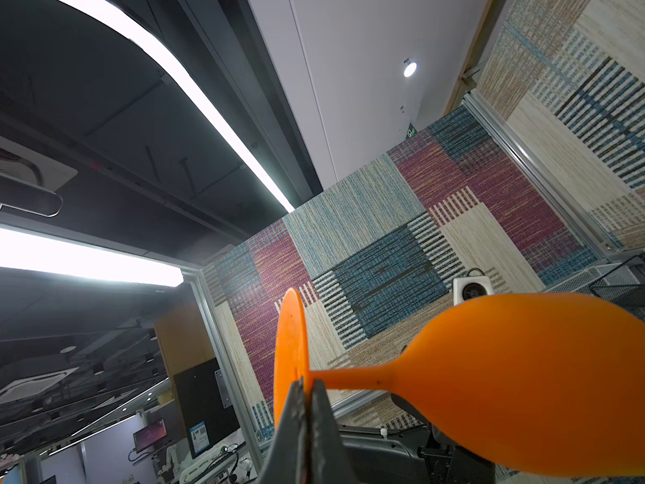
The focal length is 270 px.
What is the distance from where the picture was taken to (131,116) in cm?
217.9

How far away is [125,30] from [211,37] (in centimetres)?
78.2

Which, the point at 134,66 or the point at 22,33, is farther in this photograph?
the point at 134,66

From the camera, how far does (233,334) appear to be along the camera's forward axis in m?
0.83

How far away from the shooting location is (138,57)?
74.06 inches

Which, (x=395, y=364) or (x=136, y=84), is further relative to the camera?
(x=136, y=84)

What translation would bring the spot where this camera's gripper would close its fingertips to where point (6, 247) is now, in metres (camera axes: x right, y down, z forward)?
(-0.461, -0.042, 0.278)

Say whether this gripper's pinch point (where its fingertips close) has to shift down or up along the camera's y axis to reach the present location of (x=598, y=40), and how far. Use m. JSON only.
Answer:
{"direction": "up", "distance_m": 0.387}

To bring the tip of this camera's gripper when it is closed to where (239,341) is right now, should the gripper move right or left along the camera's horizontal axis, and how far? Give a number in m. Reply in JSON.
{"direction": "left", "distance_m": 0.250}

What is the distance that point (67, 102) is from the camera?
186.3 centimetres

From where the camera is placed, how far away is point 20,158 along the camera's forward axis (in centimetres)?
138.0

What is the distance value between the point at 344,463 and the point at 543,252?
90.8 cm

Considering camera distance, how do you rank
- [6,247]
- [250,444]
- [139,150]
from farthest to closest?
[139,150] → [250,444] → [6,247]

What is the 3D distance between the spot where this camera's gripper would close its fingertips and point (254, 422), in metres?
0.82

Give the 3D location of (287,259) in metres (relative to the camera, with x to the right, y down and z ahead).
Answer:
(-0.113, 0.051, 0.852)

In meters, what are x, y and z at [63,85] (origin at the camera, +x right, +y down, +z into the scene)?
(-1.815, -1.027, 1.774)

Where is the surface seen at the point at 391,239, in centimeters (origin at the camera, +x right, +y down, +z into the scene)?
(20.2, -0.7, 82.2)

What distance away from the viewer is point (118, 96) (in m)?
2.01

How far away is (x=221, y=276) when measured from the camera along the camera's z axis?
871 mm

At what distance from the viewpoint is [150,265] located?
64.6 cm

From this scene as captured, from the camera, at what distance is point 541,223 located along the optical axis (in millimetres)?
776

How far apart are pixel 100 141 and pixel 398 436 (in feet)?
9.57

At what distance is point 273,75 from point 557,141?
167.4 cm

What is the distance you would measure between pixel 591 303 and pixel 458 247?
73.1 centimetres

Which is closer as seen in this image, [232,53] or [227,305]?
[227,305]

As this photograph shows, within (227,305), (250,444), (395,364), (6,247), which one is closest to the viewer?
(395,364)

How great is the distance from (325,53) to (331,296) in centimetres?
166.1
